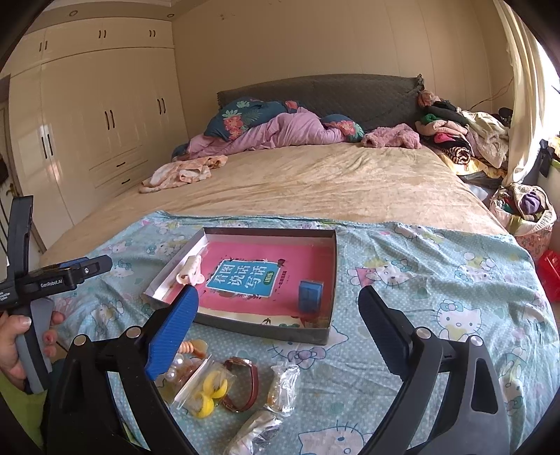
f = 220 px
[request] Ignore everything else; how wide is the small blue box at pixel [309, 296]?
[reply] 3.1 centimeters.
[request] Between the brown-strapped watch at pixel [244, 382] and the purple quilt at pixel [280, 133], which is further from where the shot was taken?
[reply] The purple quilt.
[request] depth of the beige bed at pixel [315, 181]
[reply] 76.8 centimeters.
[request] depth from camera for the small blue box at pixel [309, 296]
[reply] 27.8 centimeters.
